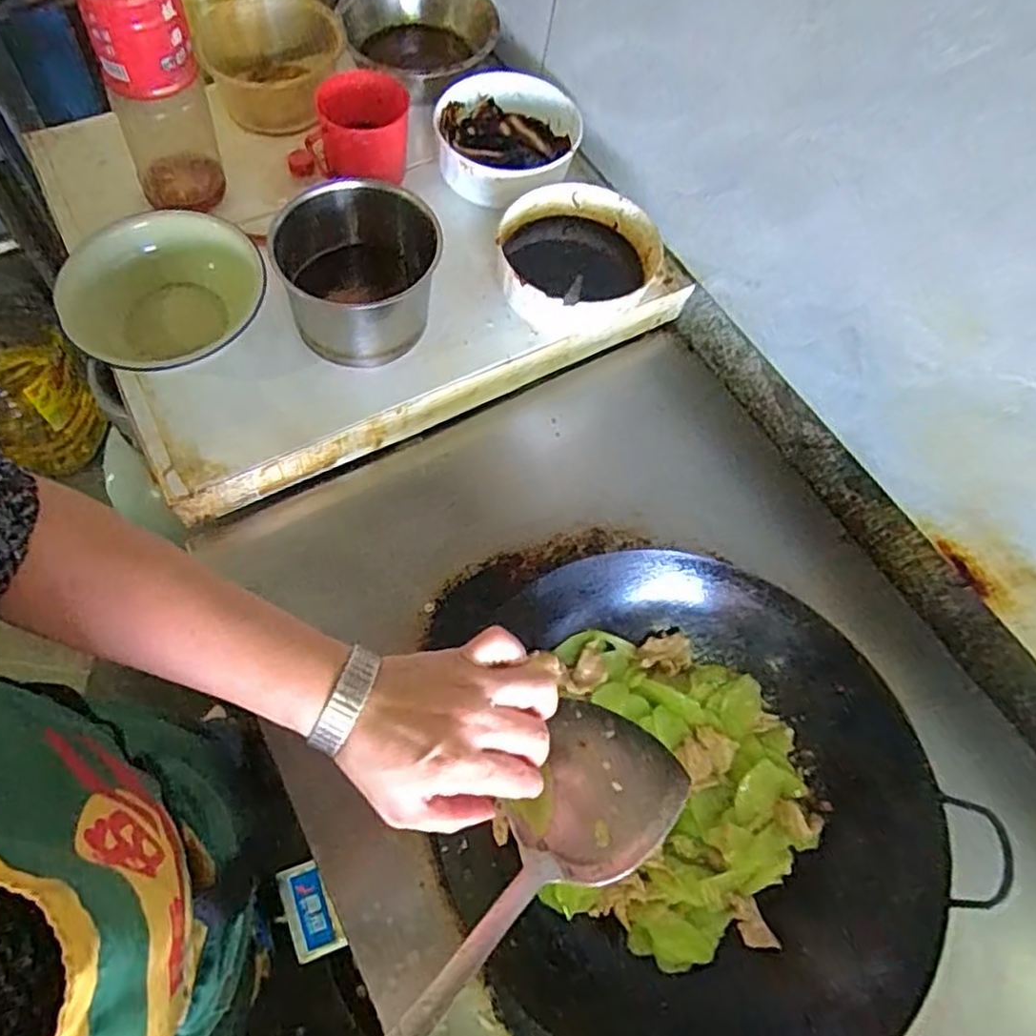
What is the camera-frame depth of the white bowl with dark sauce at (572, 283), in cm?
74.5
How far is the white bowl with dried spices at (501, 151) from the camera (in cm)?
81.6
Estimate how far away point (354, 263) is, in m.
0.641
